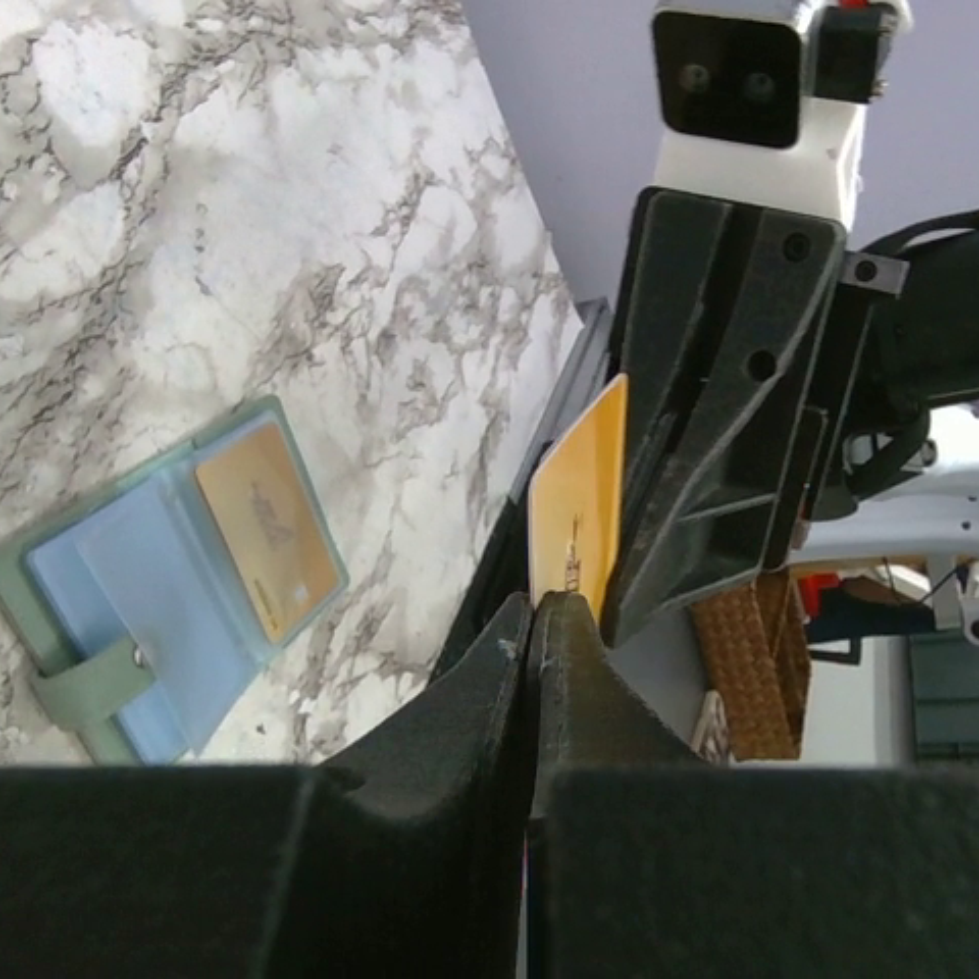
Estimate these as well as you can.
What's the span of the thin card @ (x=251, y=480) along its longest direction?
0.087 m.
